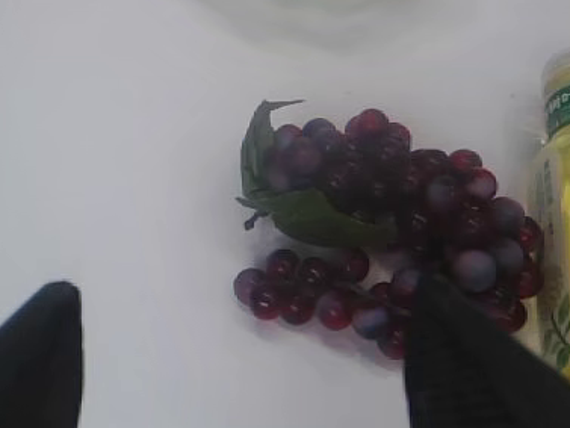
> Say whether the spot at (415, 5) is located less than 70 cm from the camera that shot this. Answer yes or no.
Yes.
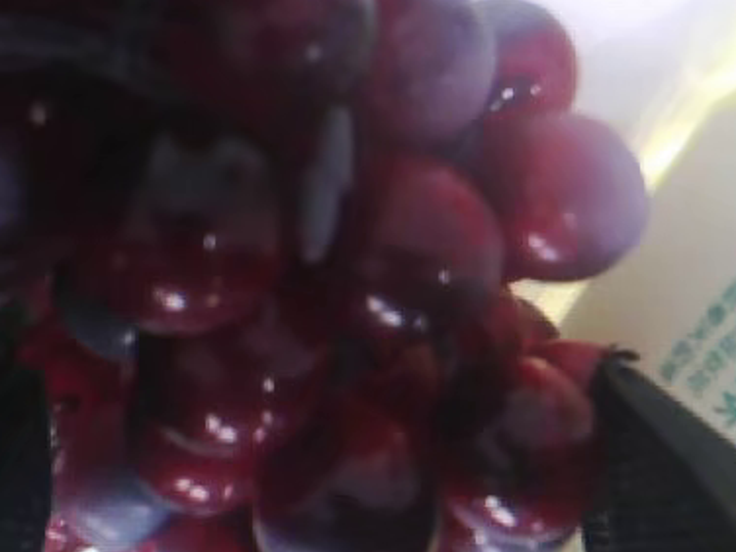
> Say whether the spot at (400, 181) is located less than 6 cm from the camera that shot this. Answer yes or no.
No.
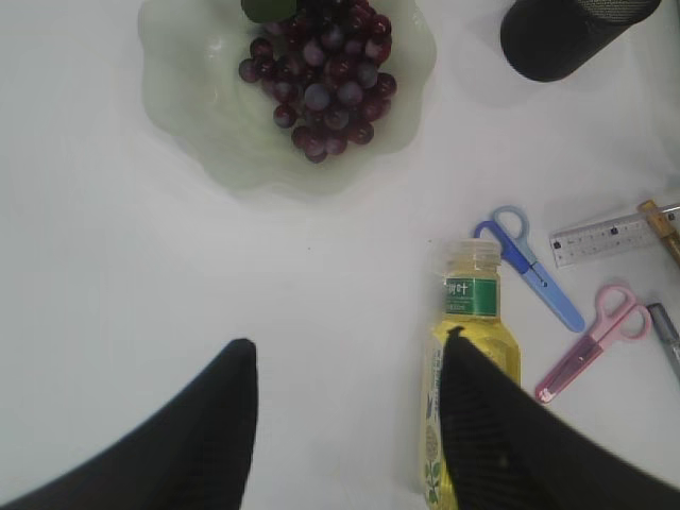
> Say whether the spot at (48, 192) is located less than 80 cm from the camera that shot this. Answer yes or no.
Yes.
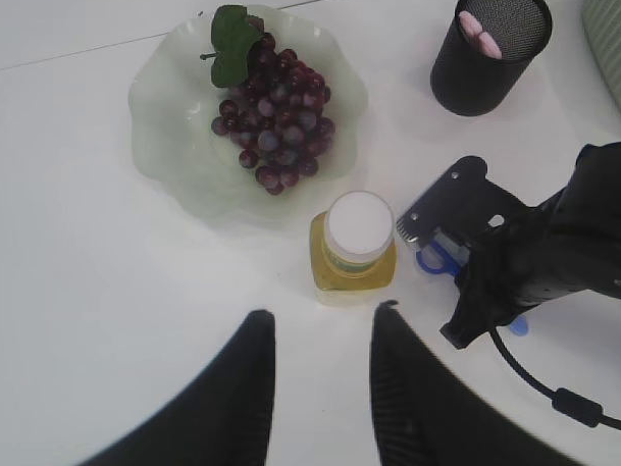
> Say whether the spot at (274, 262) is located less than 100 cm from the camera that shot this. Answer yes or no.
Yes.
